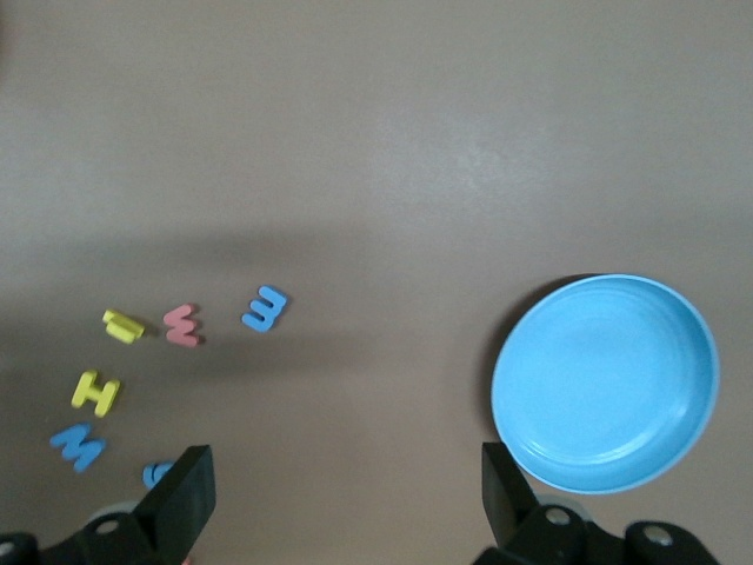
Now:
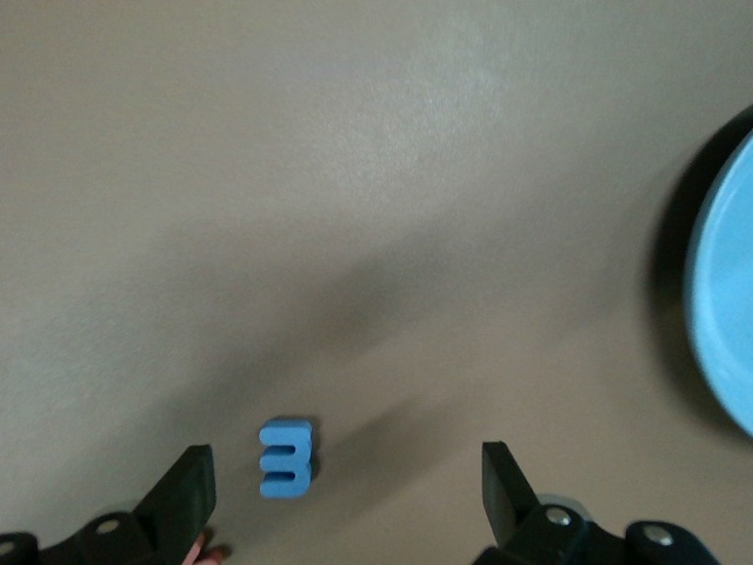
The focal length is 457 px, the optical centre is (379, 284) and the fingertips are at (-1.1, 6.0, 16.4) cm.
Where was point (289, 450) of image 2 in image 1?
[270, 305]
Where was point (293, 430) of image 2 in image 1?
[278, 295]
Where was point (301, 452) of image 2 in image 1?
[275, 310]
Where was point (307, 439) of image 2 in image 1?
[282, 305]
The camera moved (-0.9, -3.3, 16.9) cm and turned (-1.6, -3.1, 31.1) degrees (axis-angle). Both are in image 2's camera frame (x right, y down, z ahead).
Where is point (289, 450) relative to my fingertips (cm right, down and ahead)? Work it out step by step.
In image 1: (270, 305)
Lens distortion: small
Corrected for the turn = (270, 305) rotated by (1.6, 3.1, -31.1) degrees = (318, 339)
Parallax in y = 339 - 450 = -111 px
Pixels from centre = 339 - 284 = 55 px
Depth = (focal length * move down - pixels from centre * move ahead) / parallax = (457 * (-3.3) - 55 * 16.9) / (-111) = (-1508.1 - 929.5) / (-111) = -2437.6 / (-111) = 22.0 cm
Right of the camera = (x - centre x) * depth / focal length = (289 - 379) * 22.0 / 457 = -4.3 cm
Down from the camera = (y - centre y) * depth / focal length = (450 - 284) * 22.0 / 457 = 8.0 cm
Offset = (right, down, depth) - fingertips = (-4.3, 8.0, 22.0) - (-1.1, 6.0, 16.4) = (-3.2, 2.0, 5.6) cm
Between the fingers? no
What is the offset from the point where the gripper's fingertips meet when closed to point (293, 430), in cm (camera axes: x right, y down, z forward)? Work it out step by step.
In image 1: (278, 295)
Lens distortion: small
Corrected for the turn = (278, 295) rotated by (1.6, 3.1, -31.1) degrees = (319, 326)
Parallax in y = 326 - 430 = -104 px
Pixels from centre = 326 - 284 = 42 px
Depth = (focal length * move down - pixels from centre * move ahead) / parallax = (457 * (-3.3) - 42 * 16.9) / (-104) = (-1508.1 - 709.8) / (-104) = -2217.9 / (-104) = 21.3 cm
Right of the camera = (x - centre x) * depth / focal length = (293 - 379) * 21.3 / 457 = -4.0 cm
Down from the camera = (y - centre y) * depth / focal length = (430 - 284) * 21.3 / 457 = 6.8 cm
Offset = (right, down, depth) - fingertips = (-4.0, 6.8, 21.3) - (-1.1, 6.0, 16.4) = (-2.9, 0.8, 4.9) cm
Between the fingers? no
